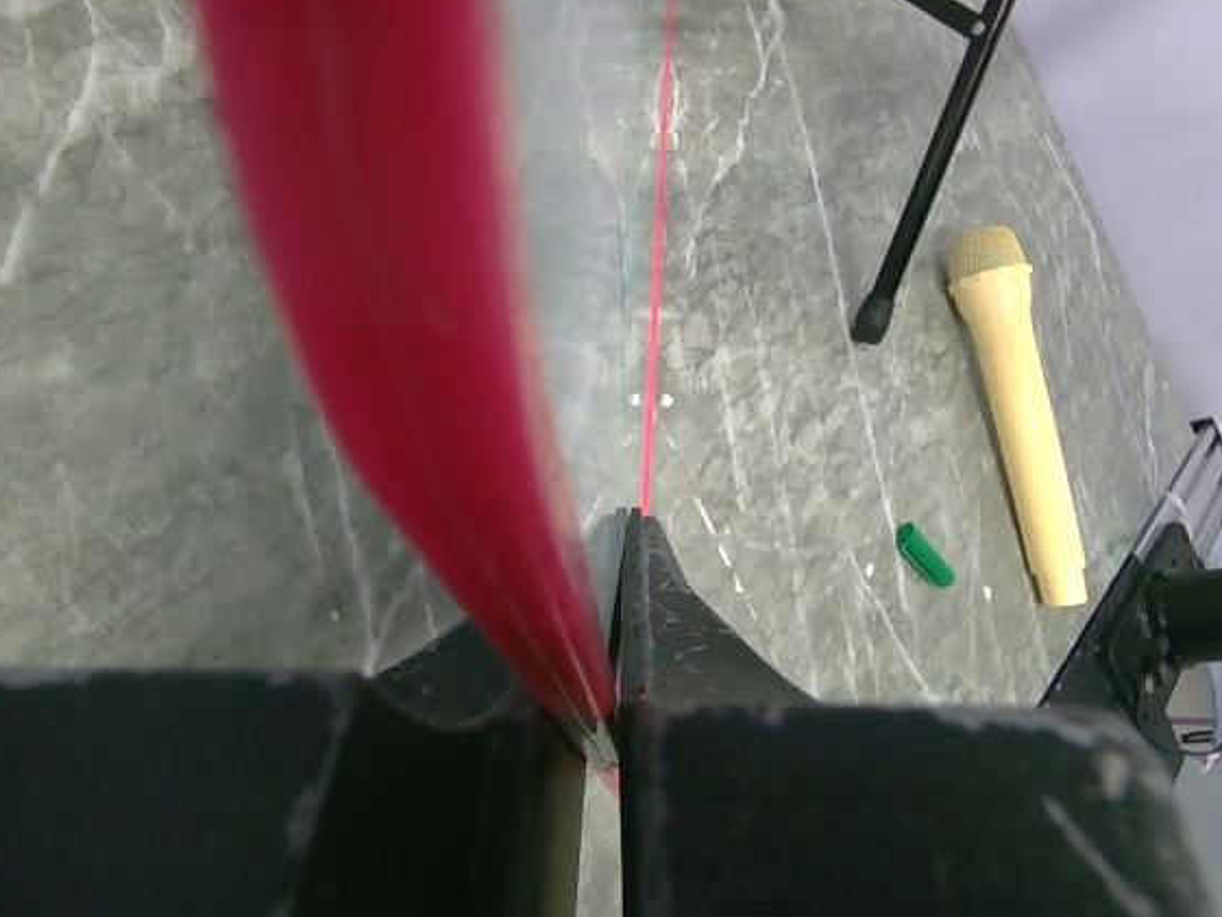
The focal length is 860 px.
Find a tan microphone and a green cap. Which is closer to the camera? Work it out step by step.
Tan microphone: at (990, 275), depth ≈ 51.0 cm
Green cap: at (913, 543), depth ≈ 44.3 cm
Comparison: 44.3 < 51.0
Closer: green cap
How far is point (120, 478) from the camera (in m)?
0.230
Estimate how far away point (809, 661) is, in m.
0.380
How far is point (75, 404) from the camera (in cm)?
22.7
